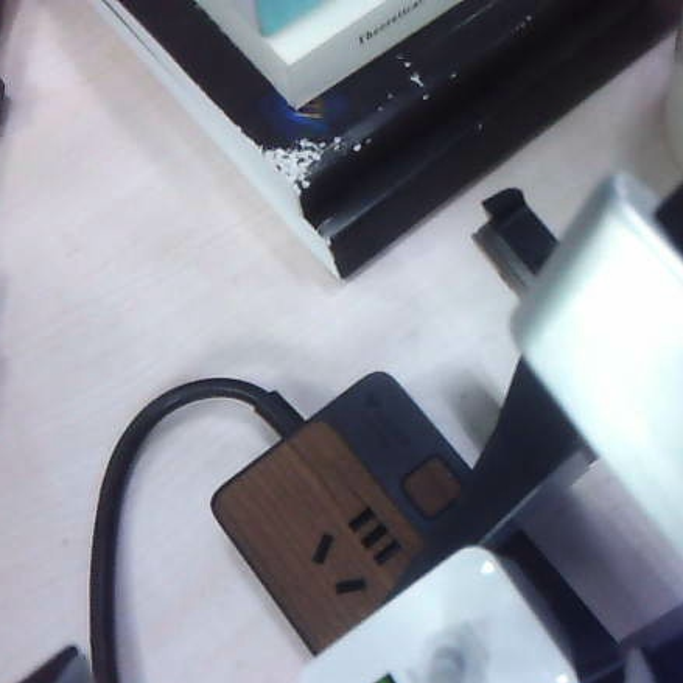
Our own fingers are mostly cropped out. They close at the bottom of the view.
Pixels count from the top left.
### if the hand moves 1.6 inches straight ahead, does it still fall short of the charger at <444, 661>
No.

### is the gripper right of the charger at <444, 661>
No.

